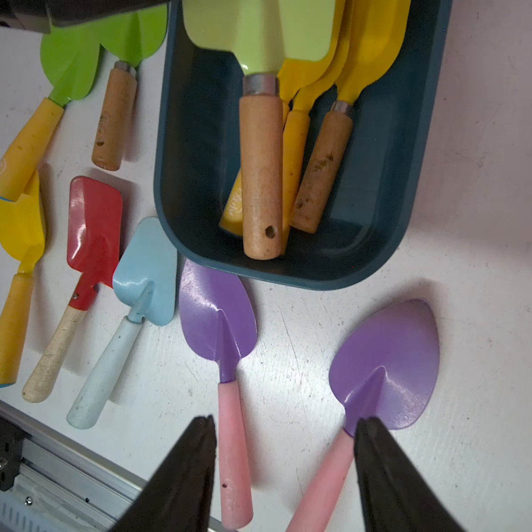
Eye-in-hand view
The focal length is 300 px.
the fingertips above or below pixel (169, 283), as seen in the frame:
below
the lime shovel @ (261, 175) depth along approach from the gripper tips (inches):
4.8
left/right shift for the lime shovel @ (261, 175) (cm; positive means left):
2.0
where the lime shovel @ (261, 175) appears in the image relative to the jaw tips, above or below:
above
